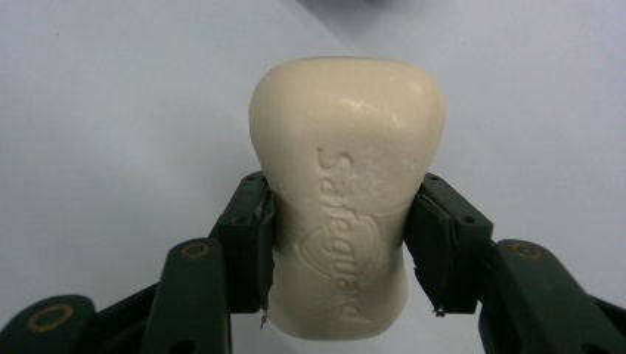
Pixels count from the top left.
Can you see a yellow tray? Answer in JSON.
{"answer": false}
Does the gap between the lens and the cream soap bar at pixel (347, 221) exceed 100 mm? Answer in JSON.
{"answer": false}
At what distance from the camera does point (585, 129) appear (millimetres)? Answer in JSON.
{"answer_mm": 220}
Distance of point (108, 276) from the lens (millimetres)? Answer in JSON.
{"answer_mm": 163}
